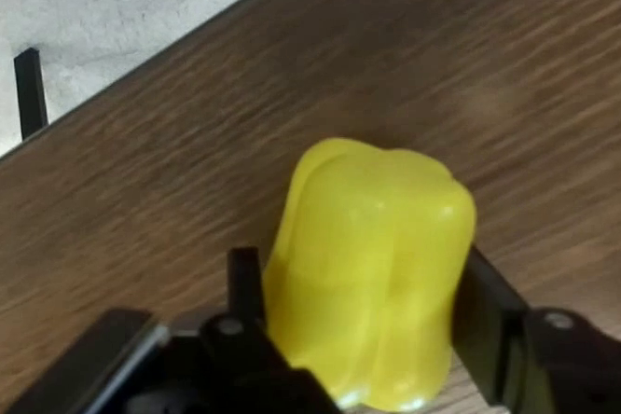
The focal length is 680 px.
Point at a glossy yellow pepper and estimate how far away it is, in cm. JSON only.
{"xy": [379, 217], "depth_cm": 14.3}
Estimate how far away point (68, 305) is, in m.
0.195
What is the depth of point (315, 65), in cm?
16.6
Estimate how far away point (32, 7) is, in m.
0.903
